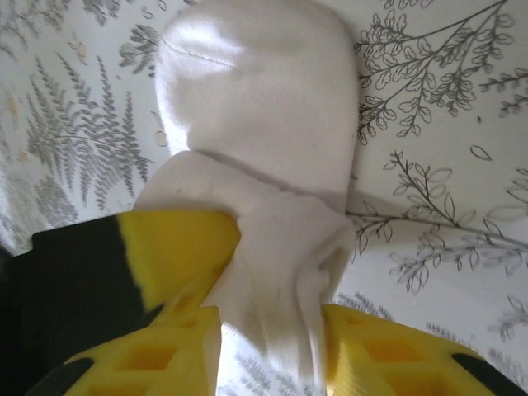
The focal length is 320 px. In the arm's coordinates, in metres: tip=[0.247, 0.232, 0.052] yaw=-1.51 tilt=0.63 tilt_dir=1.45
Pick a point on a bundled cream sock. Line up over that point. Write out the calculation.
Bundled cream sock: pixel (257, 84)
Spot straight below the gripper: (270, 320)
Gap right in the picture ≈ -0.027 m
Gap up in the picture ≈ 0.065 m
Picture right, in the arm's axes = (cos(yaw), sin(yaw)) = (cos(-1.51), sin(-1.51)) = (0.061, -0.998)
Picture up, in the arm's axes = (-sin(yaw), cos(yaw)) = (0.998, 0.061)
Move = gap right × picture right + gap up × picture up = -0.027 × (0.061, -0.998) + 0.065 × (0.998, 0.061) = (0.063, 0.031) m
New position = tip + move = (0.247, 0.232) + (0.063, 0.031) = (0.310, 0.263) m
Length of the move = √(0.063² + 0.031²) = 0.070 m
Lined up before moving (within 0.02 m)? 0.070 ≥ 0.02, so no
